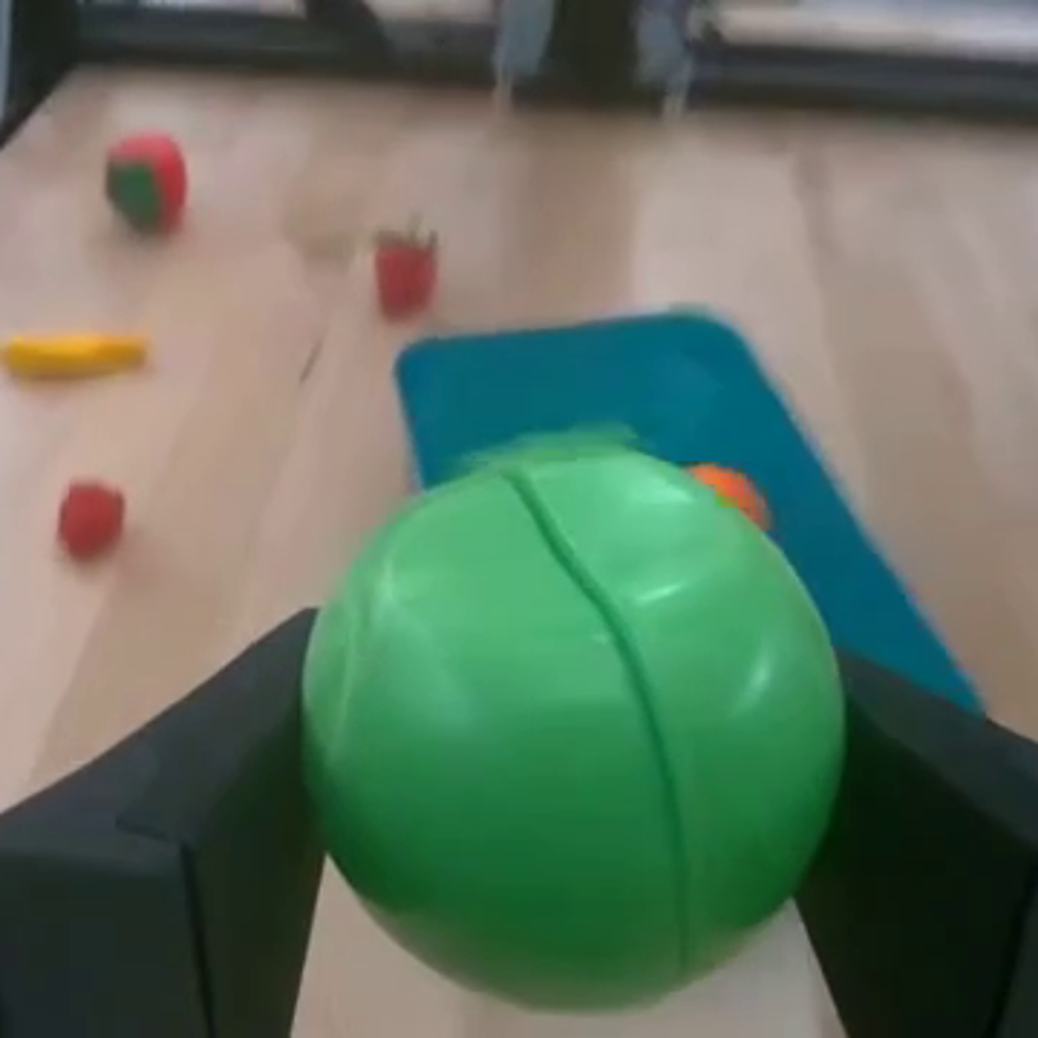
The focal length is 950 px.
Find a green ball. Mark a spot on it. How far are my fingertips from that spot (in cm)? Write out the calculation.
Where the fingertips would meet: pixel (525, 676), depth ≈ 10.9 cm
Green ball: pixel (575, 687), depth ≈ 7.3 cm
Ahead = object depth - fingertip depth = 7.3 - 10.9 = -3.6 cm
Right of the fingertips ≈ 0.0 cm
Down from the fingertips ≈ -0.5 cm
Straight-line distance = sqrt(ahead^2 + right^2 + down^2) = sqrt((-3.6)^2 + 0.0^2 + (-0.5)^2) = 3.6 cm
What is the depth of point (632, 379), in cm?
35.7
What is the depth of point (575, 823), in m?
0.07
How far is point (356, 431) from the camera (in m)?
0.41
